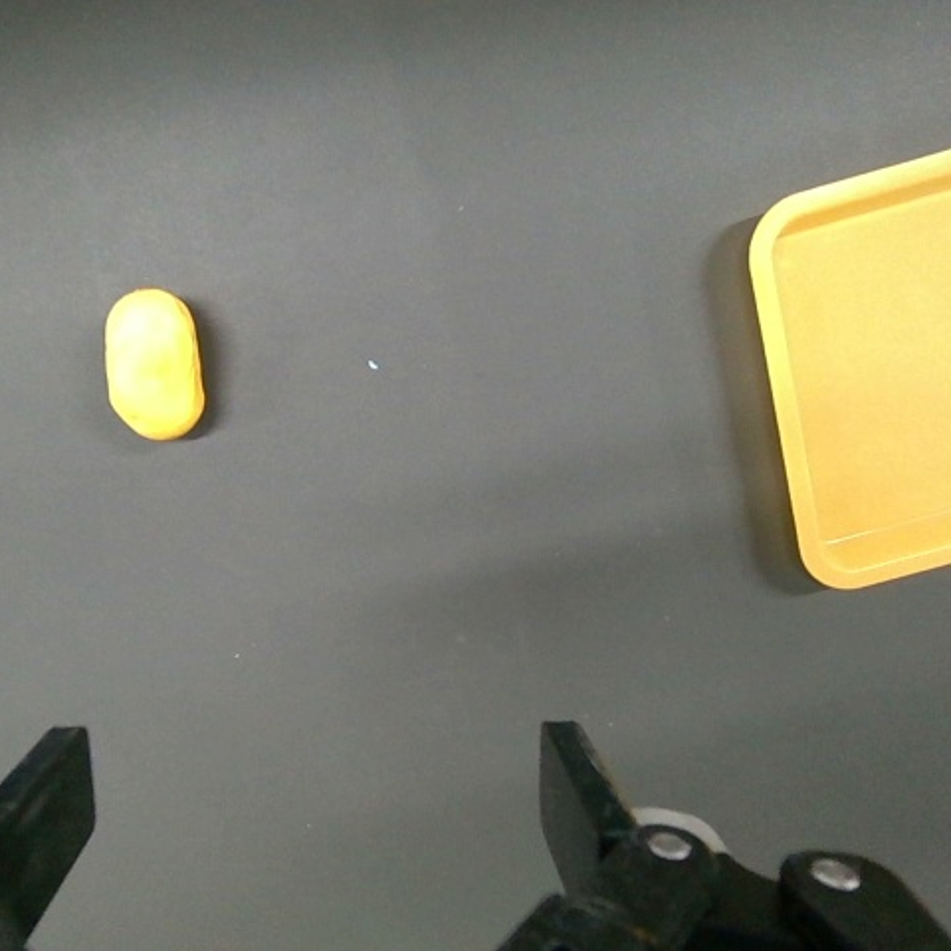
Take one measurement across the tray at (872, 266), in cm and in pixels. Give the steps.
Actual size ≈ 26.6 cm
Edges: (871, 173), (871, 583)
Size in the image = 583 - 173 = 410 px
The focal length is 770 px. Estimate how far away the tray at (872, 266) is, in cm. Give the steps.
Distance from the camera = focal length × actual size / size in the image = 770 × 26.6 / 410 = 50.0 cm
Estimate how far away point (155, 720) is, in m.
0.553
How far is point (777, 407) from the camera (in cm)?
49.8
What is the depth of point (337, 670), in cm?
54.9
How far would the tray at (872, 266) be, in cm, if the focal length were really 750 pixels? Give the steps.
Distance from the camera = focal length × actual size / size in the image = 750 × 26.6 / 410 = 48.7 cm
